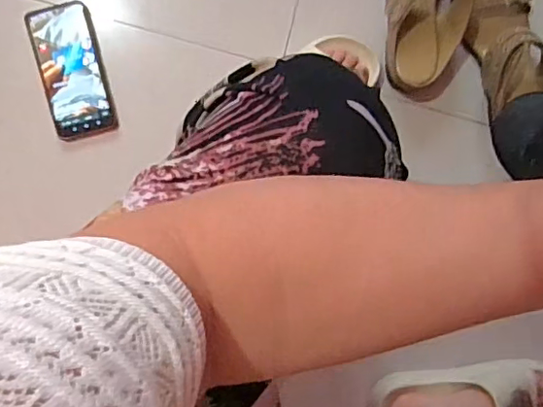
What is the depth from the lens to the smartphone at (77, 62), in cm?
71.7
